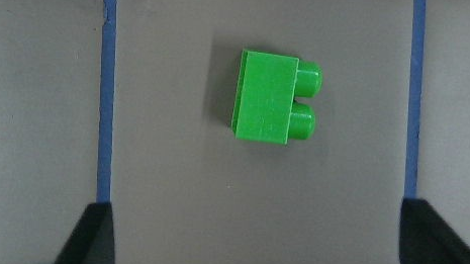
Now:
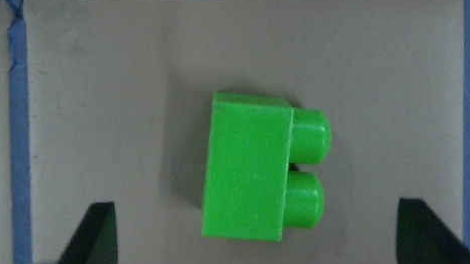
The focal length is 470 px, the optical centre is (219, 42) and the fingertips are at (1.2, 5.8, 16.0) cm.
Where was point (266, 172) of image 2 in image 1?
[278, 99]
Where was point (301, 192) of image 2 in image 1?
[300, 115]
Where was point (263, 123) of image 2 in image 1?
[278, 67]
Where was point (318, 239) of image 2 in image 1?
[309, 151]
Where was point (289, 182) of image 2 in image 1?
[293, 107]
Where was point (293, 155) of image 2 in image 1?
[297, 89]
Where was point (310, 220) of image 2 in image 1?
[306, 133]
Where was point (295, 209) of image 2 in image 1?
[296, 126]
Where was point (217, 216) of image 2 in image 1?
[245, 125]
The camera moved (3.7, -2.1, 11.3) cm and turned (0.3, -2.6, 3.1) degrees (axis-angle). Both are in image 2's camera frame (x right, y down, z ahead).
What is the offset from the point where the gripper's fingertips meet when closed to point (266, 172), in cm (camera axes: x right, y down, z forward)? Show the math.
In image 1: (278, 99)
Lens distortion: small
Corrected for the turn = (278, 99) rotated by (-0.3, 2.6, -3.1) degrees = (303, 98)
Shift in y = 98 - 172 = -74 px
Pixels from centre = 98 - 42 = 56 px
Depth = (focal length * move down - pixels from centre * move ahead) / shift = (470 * (-2.1) - 56 * 11.3) / (-74) = (-987 - 632.8) / (-74) = -1619.8 / (-74) = 21.9 cm
Right of the camera = (x - centre x) * depth / focal length = (266 - 219) * 21.9 / 470 = 2.2 cm
Down from the camera = (y - centre y) * depth / focal length = (172 - 42) * 21.9 / 470 = 6.1 cm
From the fingertips = (right, down, depth) - fingertips = (2.2, 6.1, 21.9) - (1.2, 5.8, 16.0) = (1.0, 0.3, 5.9) cm
Would the fingertips close on that exact spot? no
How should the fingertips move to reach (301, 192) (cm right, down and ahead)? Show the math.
In image 1: (300, 115)
Lens distortion: small
Corrected for the turn = (300, 115) rotated by (-0.3, 2.6, -3.1) degrees = (326, 113)
Shift in y = 113 - 192 = -79 px
Pixels from centre = 113 - 42 = 71 px
Depth = (focal length * move down - pixels from centre * move ahead) / shift = (470 * (-2.1) - 71 * 11.3) / (-79) = (-987 - 802.3) / (-79) = -1789.3 / (-79) = 22.6 cm
Right of the camera = (x - centre x) * depth / focal length = (301 - 219) * 22.6 / 470 = 3.9 cm
Down from the camera = (y - centre y) * depth / focal length = (192 - 42) * 22.6 / 470 = 7.2 cm
From the fingertips = (right, down, depth) - fingertips = (3.9, 7.2, 22.6) - (1.2, 5.8, 16.0) = (2.7, 1.4, 6.6) cm
Would the fingertips close on that exact spot? no
